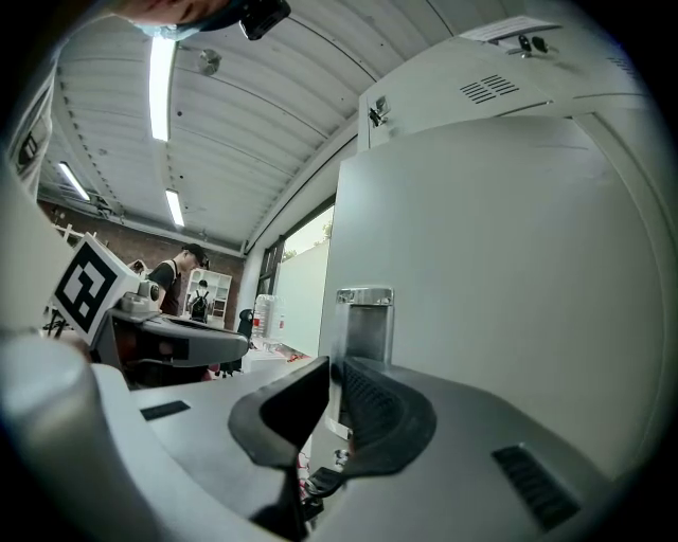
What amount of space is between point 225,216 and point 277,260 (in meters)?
1.410

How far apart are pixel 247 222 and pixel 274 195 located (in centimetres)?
112.9

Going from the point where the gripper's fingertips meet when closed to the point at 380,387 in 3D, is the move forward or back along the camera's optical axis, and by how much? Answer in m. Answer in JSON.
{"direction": "back", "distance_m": 0.039}

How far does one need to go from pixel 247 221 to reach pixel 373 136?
3.335m

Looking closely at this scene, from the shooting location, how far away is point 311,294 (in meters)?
1.701

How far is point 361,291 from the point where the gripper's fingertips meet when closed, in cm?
4.9

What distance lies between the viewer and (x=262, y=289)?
317.9 cm

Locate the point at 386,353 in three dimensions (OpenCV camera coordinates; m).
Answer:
(0.033, 0.052, 0.101)

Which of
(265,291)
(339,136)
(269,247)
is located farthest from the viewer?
(269,247)

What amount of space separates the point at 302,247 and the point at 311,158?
3.720 feet

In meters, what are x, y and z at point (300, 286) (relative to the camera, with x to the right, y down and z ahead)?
(-0.470, 0.121, 1.952)

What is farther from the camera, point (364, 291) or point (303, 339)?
point (303, 339)

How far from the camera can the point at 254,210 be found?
2.524m

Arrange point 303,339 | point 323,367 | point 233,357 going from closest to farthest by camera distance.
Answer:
point 323,367
point 233,357
point 303,339

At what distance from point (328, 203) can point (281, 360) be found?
172.9 cm

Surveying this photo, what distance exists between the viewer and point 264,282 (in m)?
3.166

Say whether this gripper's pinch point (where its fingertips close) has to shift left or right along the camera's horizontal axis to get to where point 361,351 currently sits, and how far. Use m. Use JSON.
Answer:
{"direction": "right", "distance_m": 0.024}

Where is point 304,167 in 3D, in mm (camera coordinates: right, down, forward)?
(-386, -1253, 1609)

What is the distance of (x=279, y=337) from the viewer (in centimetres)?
117.6

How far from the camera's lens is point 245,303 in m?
3.165

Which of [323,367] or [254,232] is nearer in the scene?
[323,367]

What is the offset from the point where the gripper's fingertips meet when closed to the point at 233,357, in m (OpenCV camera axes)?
(-0.099, 0.029, 0.029)

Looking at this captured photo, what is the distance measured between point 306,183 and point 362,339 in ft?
6.633

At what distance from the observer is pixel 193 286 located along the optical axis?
2.899 meters

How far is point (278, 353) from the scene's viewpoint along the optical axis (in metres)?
1.196

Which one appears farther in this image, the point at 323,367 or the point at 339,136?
the point at 339,136

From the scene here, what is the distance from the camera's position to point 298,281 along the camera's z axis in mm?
2022
